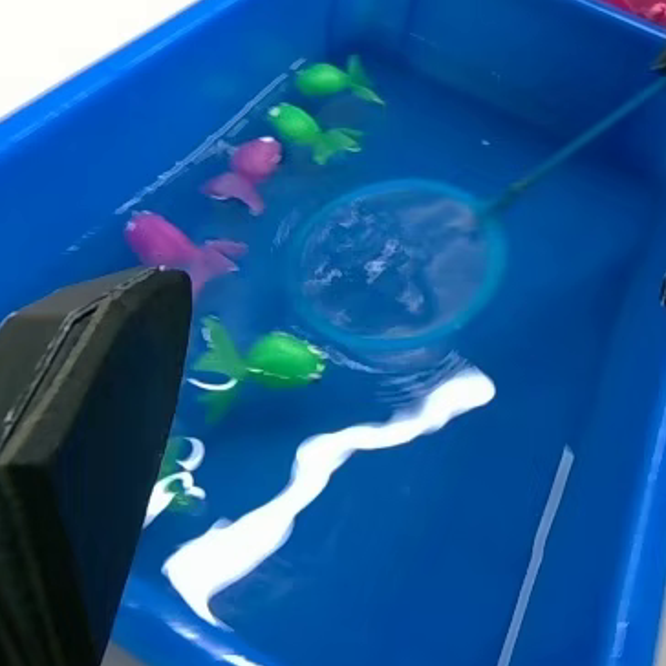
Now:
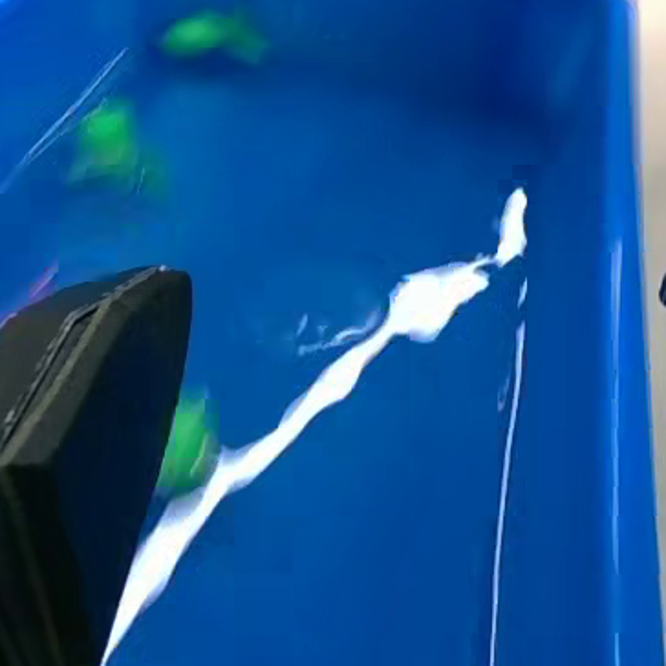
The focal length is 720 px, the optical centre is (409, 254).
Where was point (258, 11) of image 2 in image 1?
[422, 45]
